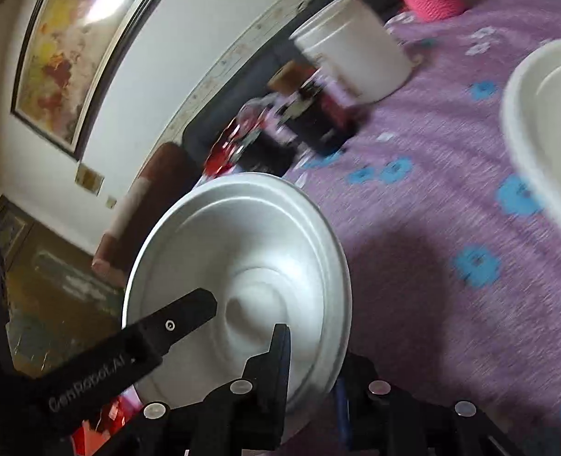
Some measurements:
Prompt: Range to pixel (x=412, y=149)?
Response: 182 millimeters.

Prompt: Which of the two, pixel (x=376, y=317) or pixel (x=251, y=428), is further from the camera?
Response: Pixel (x=376, y=317).

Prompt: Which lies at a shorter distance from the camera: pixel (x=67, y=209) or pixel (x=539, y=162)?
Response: Pixel (x=539, y=162).

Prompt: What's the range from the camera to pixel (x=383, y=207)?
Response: 176 millimeters.

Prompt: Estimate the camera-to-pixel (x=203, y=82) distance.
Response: 1509 millimeters.

